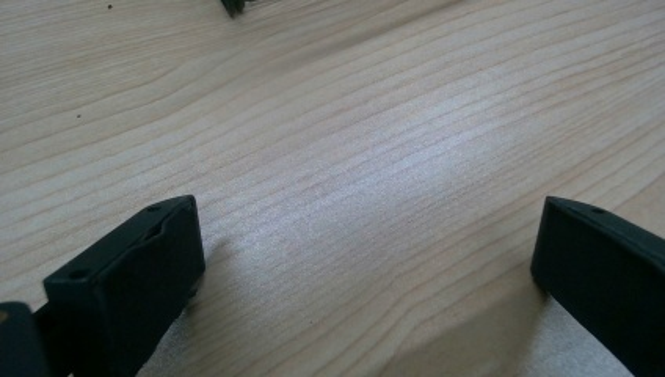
I'd like the distance from the camera to pixel 614,211.
Answer: 4.2 inches.
Is pixel 596,123 more than 10 inches from where the picture was taken? Answer yes or no.
Answer: No.
Judge whether pixel 316,344 lies more than 2 inches away from the camera. Answer yes or no.
Answer: Yes.
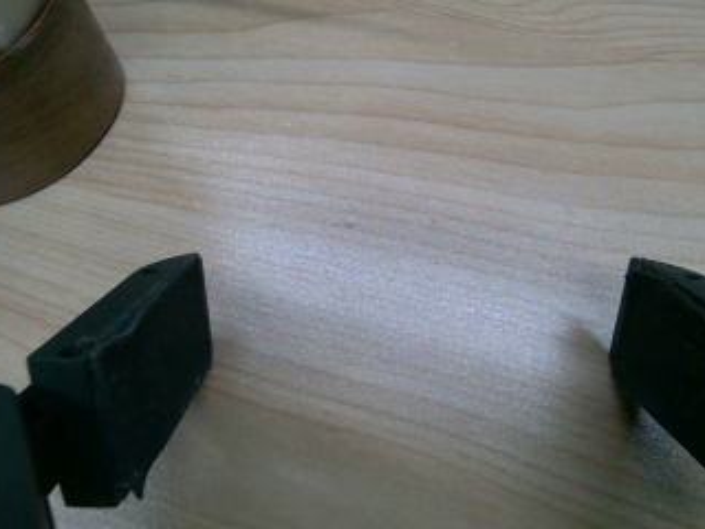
I'd like the distance from the camera to pixel 675,386.
Answer: 2.9 inches.
Is pixel 42,333 more than 2.1 inches from where the picture was taken? Answer yes or no.
Answer: Yes.
Judge whether pixel 518,80 lies more than 7 inches away from the camera. Answer yes or no.
Answer: No.
